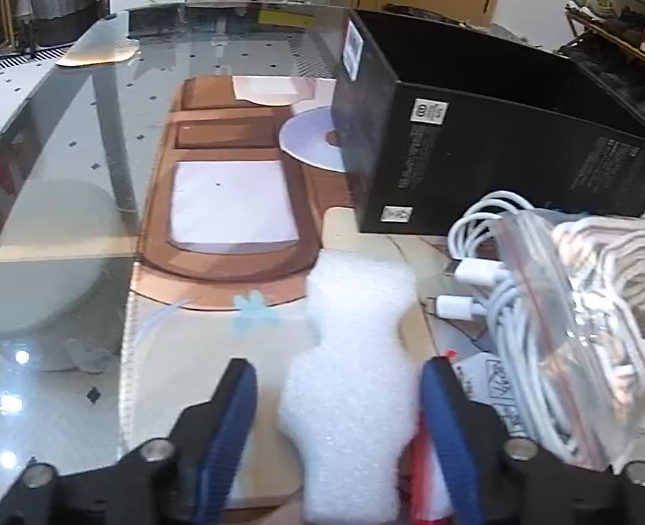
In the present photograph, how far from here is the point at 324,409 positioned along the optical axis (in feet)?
0.367

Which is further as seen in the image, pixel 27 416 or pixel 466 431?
pixel 27 416

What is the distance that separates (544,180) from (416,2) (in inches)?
98.44

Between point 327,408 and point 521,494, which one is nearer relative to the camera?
point 521,494

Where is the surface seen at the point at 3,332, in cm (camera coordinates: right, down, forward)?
(-13.0, 2.9, 13.4)

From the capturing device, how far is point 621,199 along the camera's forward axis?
0.186 meters

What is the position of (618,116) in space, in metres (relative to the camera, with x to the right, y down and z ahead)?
(0.186, -0.092, 0.208)

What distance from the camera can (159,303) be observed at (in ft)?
0.498

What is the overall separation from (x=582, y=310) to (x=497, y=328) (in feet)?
0.083

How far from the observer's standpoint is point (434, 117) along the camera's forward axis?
0.489ft

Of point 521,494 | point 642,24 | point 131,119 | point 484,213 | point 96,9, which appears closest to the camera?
point 521,494

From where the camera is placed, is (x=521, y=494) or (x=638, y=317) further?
(x=638, y=317)

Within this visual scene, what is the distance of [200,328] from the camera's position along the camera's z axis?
147mm

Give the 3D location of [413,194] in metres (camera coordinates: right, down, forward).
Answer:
(0.039, -0.029, 0.176)

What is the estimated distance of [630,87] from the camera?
119.8 cm

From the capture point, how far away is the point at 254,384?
11.7cm

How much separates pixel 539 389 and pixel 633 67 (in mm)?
1838

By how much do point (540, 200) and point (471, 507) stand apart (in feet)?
0.525

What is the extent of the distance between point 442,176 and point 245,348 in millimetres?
105

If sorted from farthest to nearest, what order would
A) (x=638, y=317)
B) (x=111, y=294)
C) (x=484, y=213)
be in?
1. (x=484, y=213)
2. (x=111, y=294)
3. (x=638, y=317)

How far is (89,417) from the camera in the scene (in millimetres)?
119

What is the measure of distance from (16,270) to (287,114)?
0.605 ft

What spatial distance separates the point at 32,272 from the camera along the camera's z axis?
156 mm
